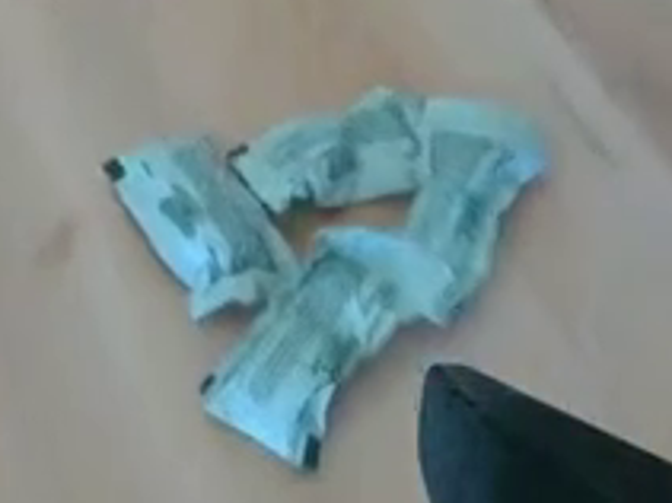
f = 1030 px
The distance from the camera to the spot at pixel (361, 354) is 23.2 centimetres.
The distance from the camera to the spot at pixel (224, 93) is 27.7 centimetres.
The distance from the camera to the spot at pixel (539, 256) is 25.3 centimetres.
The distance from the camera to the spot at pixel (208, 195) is 24.7 centimetres.
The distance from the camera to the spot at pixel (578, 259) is 25.4 centimetres.
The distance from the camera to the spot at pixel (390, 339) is 23.9 centimetres.
